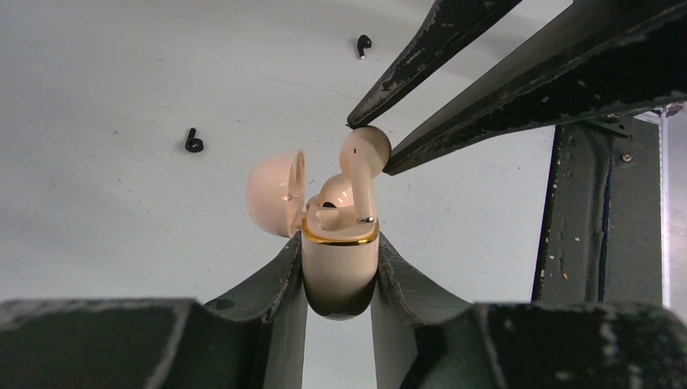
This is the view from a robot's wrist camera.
the point at [294, 215] vs the point at [78, 232] farther: point at [78, 232]
the point at [397, 168] vs the point at [287, 83] farther: point at [287, 83]
the point at [82, 92] vs the point at [409, 53] farther: point at [82, 92]
Euclidean the point at [82, 92]–the point at [397, 168] (centimeters): 42
the point at [296, 348] depth from viewpoint (centimeters): 10
3D dist the point at [296, 348] to the point at [78, 232] (centimeters): 32
Euclidean distance the point at [287, 83] to the point at [294, 215] (centimeters): 34
